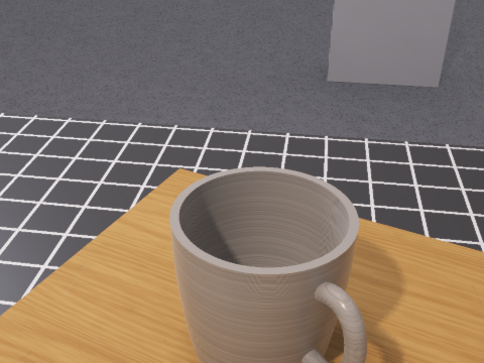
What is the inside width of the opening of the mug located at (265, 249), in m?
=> 0.084 metres.
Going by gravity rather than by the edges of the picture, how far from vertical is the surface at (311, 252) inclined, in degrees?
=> 6 degrees.
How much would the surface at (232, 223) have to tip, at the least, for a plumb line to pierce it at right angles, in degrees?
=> 85 degrees.
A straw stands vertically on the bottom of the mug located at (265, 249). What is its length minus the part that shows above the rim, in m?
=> 0.075 metres.
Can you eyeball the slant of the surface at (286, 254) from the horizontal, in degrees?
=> 83 degrees.
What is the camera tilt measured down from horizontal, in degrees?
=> 31 degrees.
